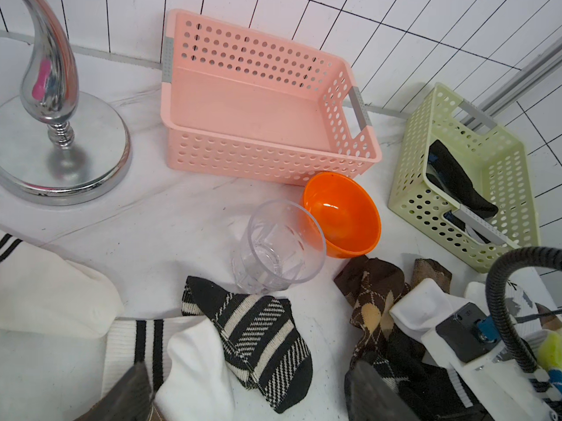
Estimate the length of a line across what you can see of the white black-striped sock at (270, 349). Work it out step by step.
Actual size: about 13.2 cm
Edges: (217, 285), (306, 392)
Size in pixels = sqrt((306 - 217)^2 + (392 - 285)^2) = 139 px
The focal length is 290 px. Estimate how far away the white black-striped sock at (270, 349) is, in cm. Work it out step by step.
Depth = focal length * actual size / size in pixels = 290 * 13.2 / 139 = 27.5 cm
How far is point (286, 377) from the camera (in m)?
0.285
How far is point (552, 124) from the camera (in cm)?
58.5
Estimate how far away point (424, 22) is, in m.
0.497
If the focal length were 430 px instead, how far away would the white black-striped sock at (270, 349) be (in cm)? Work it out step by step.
Depth = focal length * actual size / size in pixels = 430 * 13.2 / 139 = 40.8 cm
